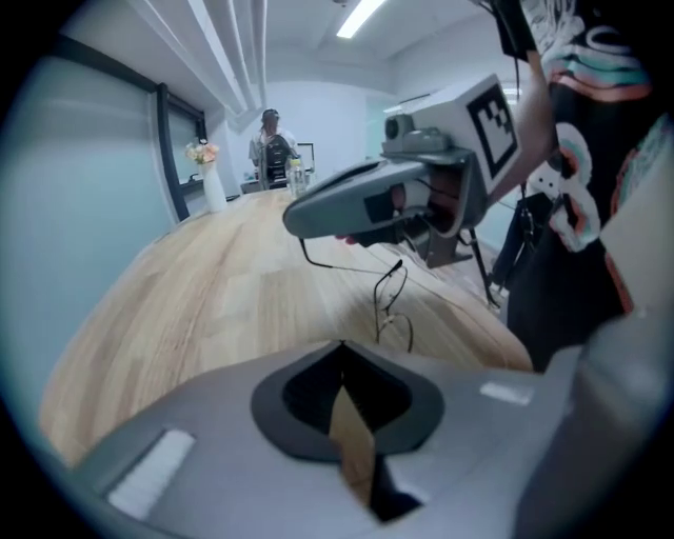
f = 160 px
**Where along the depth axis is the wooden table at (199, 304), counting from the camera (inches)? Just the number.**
6.9

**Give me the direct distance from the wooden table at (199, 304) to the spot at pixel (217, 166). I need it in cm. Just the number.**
227.7

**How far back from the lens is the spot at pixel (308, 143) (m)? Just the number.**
2.177

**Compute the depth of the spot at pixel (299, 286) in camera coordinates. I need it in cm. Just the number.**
20.9

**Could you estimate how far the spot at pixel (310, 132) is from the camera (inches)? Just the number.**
95.6

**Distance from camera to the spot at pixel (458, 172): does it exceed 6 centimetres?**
yes

